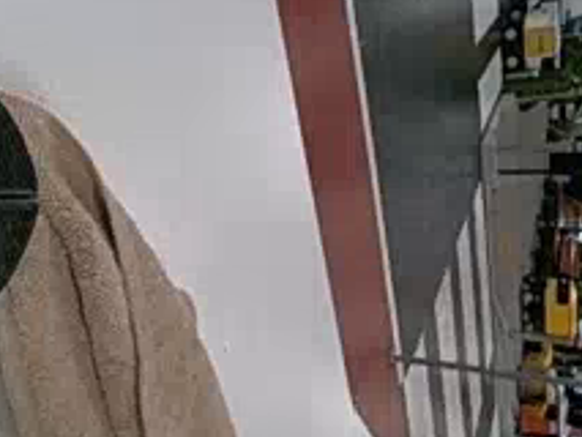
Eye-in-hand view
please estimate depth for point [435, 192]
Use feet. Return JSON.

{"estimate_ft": 15.7}

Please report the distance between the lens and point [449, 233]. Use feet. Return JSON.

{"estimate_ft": 17.1}

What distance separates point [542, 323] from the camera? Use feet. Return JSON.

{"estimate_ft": 31.3}

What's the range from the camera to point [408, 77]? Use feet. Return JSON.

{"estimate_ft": 13.3}

